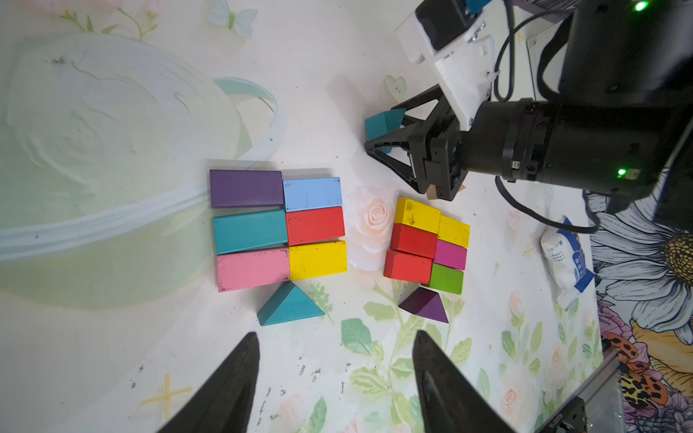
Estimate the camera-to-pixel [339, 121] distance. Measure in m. Roughly 0.274 m
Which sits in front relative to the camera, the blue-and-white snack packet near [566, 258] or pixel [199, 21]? Pixel [199, 21]
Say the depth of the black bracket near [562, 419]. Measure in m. Roughly 0.442 m
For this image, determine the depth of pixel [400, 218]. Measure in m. Roughly 0.294 m
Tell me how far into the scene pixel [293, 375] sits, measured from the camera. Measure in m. Roughly 0.236 m
